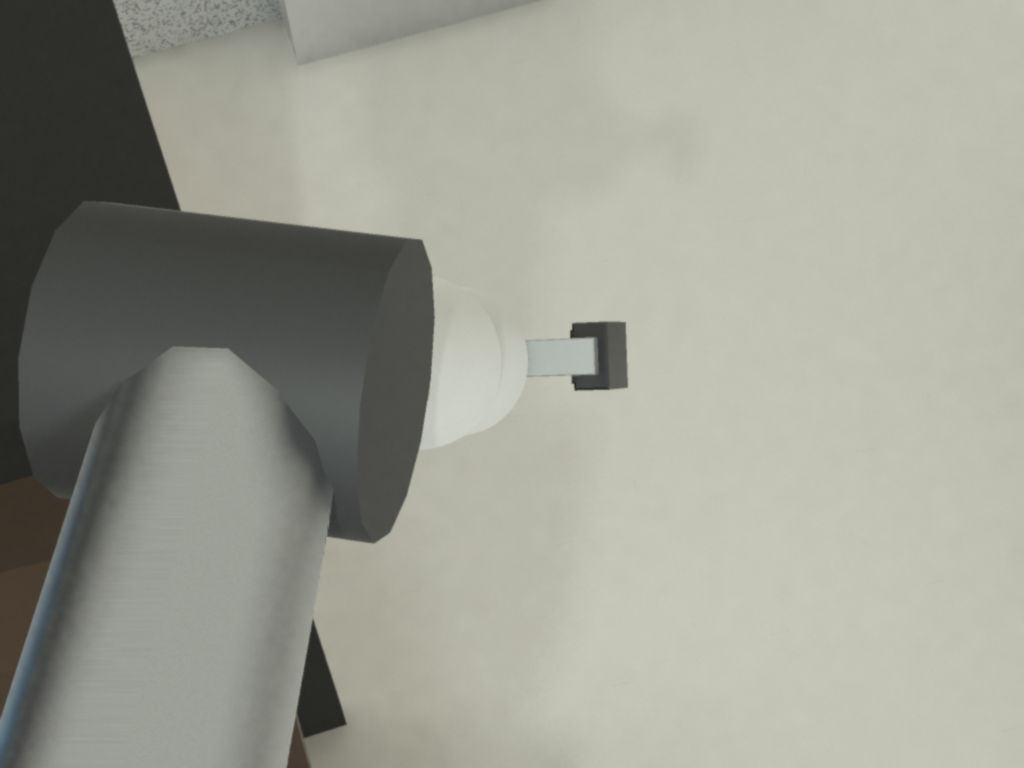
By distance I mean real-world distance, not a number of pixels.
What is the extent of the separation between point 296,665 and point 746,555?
1404 mm

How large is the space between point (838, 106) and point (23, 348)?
5.790 ft

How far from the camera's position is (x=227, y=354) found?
19.44 inches

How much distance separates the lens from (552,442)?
1.912m

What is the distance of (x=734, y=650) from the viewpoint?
1.764m

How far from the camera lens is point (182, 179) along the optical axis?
2.151 metres

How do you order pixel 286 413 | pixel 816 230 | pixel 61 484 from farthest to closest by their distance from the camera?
pixel 816 230
pixel 61 484
pixel 286 413

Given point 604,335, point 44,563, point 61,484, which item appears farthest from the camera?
point 44,563

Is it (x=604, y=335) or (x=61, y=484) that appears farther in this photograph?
(x=604, y=335)

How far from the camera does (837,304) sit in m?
1.992

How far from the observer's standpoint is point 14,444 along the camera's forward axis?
123.7 cm

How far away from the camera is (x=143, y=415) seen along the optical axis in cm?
48.0

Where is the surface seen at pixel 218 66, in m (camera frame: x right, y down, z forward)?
(-0.367, -0.397, 2.253)

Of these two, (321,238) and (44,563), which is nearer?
(321,238)

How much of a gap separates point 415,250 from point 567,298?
1491mm

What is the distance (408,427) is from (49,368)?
0.111 m

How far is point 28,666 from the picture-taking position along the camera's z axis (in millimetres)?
432

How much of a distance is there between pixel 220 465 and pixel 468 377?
0.182m

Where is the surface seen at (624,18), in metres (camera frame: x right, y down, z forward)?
(0.141, -0.458, 2.260)

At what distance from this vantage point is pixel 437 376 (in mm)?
607

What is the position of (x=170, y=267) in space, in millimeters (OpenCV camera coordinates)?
(-96, -33, 507)

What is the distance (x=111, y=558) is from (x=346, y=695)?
1347 mm
